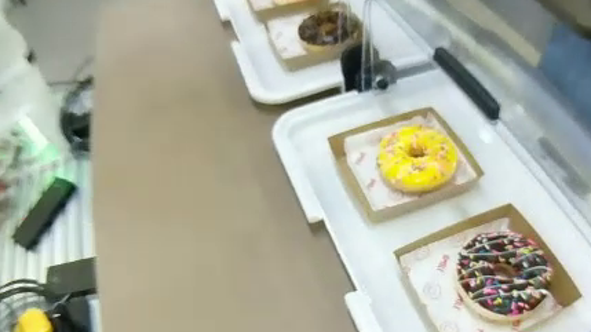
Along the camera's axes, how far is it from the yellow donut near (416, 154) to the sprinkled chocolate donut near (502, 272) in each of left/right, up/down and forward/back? Right 2.7 inches, down 4.9 inches and back 4.7 inches.
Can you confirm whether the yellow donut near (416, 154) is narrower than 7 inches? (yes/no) Yes.
